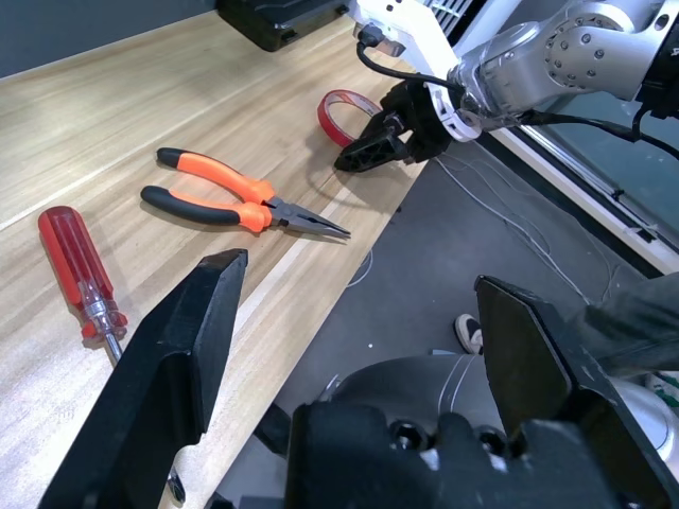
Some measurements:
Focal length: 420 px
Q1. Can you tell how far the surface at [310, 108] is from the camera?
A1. The picture puts the surface at [310, 108] at a depth of 46.6 centimetres.

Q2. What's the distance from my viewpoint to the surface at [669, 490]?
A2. The surface at [669, 490] sits 6.5 centimetres from the camera.

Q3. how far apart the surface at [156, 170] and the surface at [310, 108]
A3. Taking depth into account, the surface at [156, 170] and the surface at [310, 108] are 19.7 centimetres apart.

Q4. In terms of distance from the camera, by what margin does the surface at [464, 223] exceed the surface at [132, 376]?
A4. Depth-wise, the surface at [464, 223] exceeds the surface at [132, 376] by 141.4 centimetres.

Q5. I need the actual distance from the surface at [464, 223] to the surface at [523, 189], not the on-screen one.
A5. The surface at [464, 223] and the surface at [523, 189] sit about 44.8 centimetres from each other.

